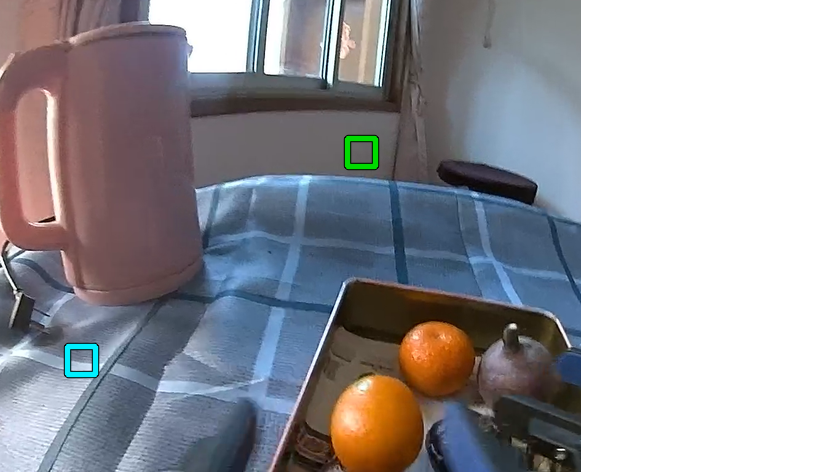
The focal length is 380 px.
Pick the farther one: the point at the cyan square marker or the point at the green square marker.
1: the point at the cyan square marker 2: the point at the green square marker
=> 2: the point at the green square marker
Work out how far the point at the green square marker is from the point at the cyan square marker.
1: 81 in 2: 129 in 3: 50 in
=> 1: 81 in
